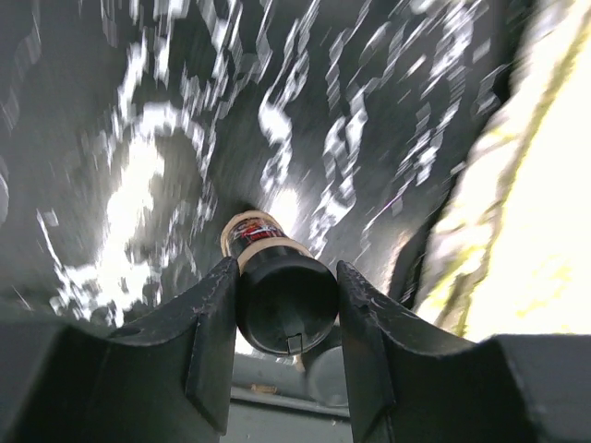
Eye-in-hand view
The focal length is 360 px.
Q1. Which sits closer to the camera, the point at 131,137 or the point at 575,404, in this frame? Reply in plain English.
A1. Should be the point at 575,404.

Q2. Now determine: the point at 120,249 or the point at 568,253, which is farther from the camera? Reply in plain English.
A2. The point at 568,253.

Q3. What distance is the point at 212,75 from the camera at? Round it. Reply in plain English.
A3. 25 cm.

